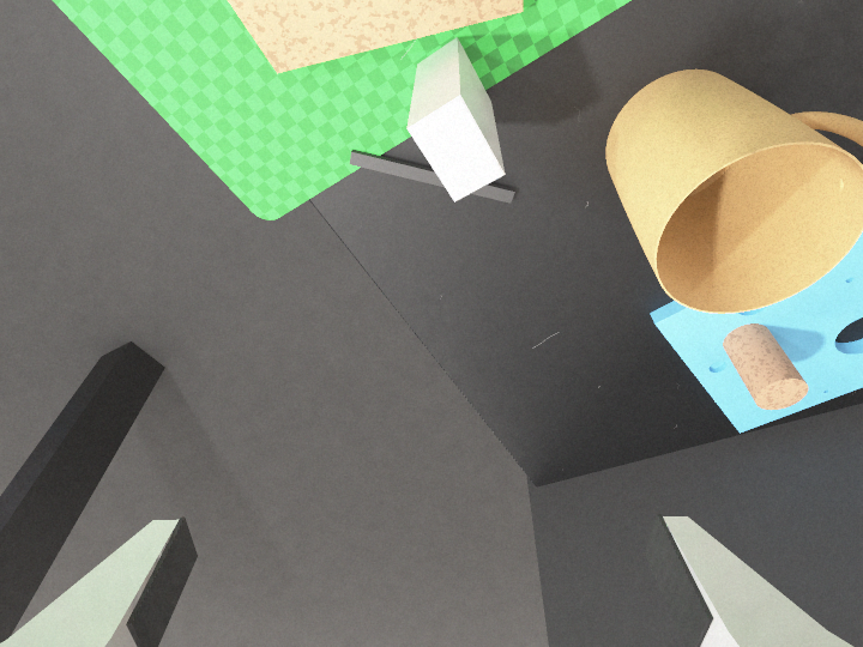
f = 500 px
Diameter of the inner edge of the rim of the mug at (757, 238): 9.7 centimetres
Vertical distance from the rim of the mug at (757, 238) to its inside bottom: 12.0 centimetres
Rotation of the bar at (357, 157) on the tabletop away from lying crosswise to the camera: 14 degrees
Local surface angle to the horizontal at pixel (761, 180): 88 degrees
